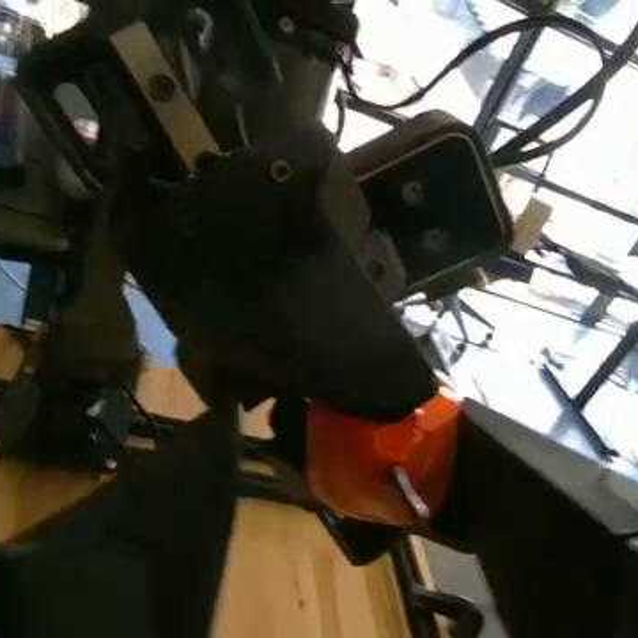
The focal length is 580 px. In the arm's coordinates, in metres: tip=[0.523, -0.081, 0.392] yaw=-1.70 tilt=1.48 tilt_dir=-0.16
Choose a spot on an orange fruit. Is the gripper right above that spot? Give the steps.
Orange fruit: pixel (385, 456)
Spot straight below the gripper: (353, 416)
Gap right in the picture ≈ 0.005 m
Gap up in the picture ≈ -0.012 m
Picture right, in the arm's axes = (cos(yaw), sin(yaw)) = (cos(-1.70), sin(-1.70)) = (-0.129, -0.992)
Picture up, in the arm's axes = (-sin(yaw), cos(yaw)) = (0.992, -0.129)
Move = gap right × picture right + gap up × picture up = 0.005 × (-0.129, -0.992) + (-0.012) × (0.992, -0.129) = (-0.013, -0.003) m
Goal = tip + move = (0.523, -0.081) + (-0.013, -0.003) = (0.510, -0.084) m
Length of the move = √((-0.013)² + (-0.003)²) = 0.013 m
Lined up (within 0.02 m)? 0.013 < 0.02, so yes
